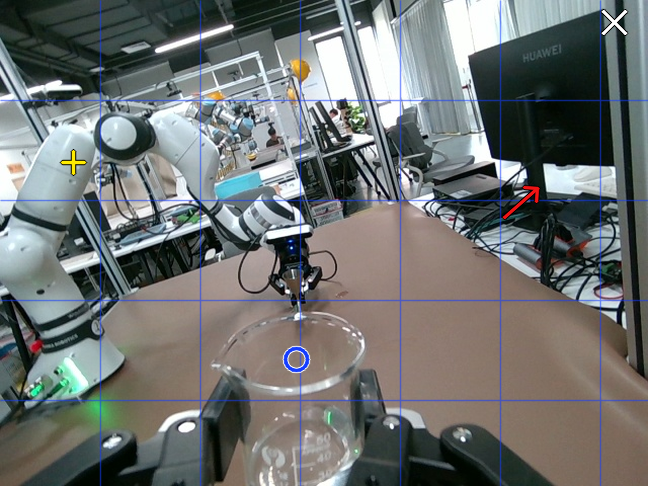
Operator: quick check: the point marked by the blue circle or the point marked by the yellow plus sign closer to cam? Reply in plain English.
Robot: Pretty sure it's the point marked by the blue circle.
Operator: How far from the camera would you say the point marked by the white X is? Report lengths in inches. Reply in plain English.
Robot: Around 14.3 inches.
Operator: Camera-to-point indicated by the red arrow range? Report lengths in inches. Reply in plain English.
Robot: Depth: 37.6 inches.
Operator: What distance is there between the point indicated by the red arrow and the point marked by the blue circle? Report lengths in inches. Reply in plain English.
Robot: Estimated: 38.2 inches.
